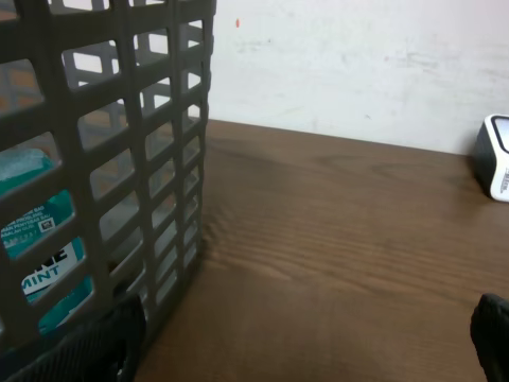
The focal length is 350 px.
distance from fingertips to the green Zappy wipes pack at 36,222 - 15 centimeters
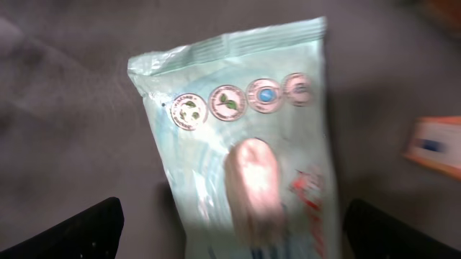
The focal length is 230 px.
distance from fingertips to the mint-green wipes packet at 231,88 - 6 centimeters
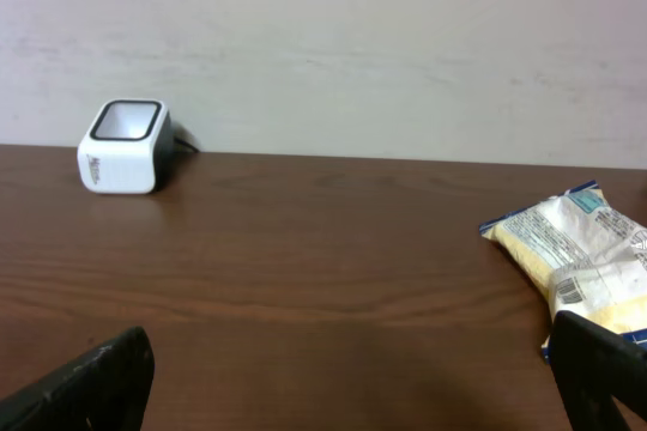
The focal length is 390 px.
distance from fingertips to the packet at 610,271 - 30 centimeters
